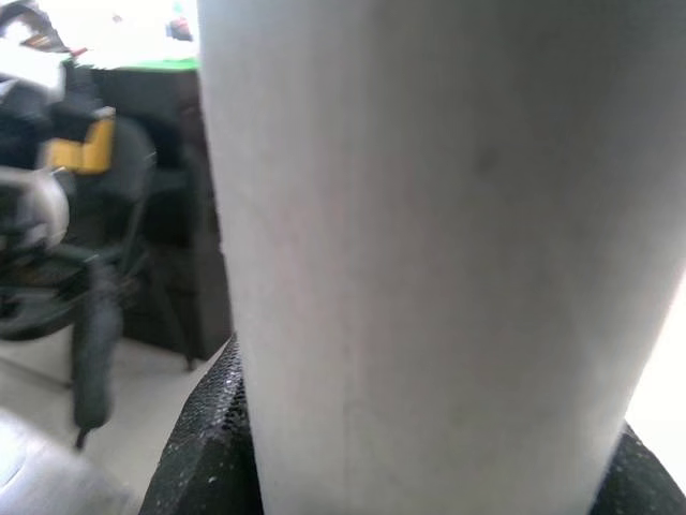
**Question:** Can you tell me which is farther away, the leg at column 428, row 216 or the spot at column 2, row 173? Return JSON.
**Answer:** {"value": "spot at column 2, row 173"}

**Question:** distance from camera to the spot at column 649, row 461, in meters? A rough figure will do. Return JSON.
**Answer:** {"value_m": 0.06}

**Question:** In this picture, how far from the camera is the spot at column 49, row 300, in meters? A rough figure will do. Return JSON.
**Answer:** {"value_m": 0.21}

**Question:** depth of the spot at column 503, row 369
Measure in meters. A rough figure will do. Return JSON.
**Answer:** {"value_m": 0.05}

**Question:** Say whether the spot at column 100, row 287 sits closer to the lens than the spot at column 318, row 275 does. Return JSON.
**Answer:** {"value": false}

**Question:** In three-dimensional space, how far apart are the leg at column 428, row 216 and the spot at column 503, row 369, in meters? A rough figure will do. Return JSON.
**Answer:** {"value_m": 0.02}

